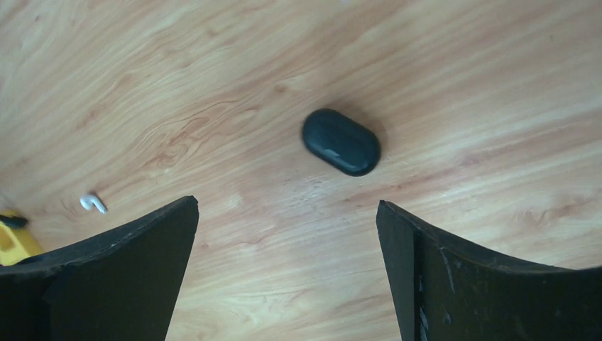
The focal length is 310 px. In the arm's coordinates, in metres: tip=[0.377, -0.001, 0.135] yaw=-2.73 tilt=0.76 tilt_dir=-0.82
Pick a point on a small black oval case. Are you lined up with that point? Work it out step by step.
Small black oval case: pixel (339, 140)
Spot straight below the gripper: (334, 166)
Gap right in the picture: about 0.009 m
Gap up in the picture: about 0.025 m
Picture right, in the arm's axes = (cos(yaw), sin(yaw)) = (cos(-2.73), sin(-2.73)) = (-0.916, -0.400)
Picture up, in the arm's axes = (-sin(yaw), cos(yaw)) = (0.400, -0.916)
Move = gap right * picture right + gap up * picture up = 0.009 * (-0.916, -0.400) + 0.025 * (0.400, -0.916) = (0.002, -0.027) m
Target = tip + move = (0.377, -0.001) + (0.002, -0.027) = (0.379, -0.028) m
Length of the move = sqrt(0.002^2 + (-0.027)^2) = 0.027 m
Lined up (within 0.02 m)? 0.027 >= 0.02, so no
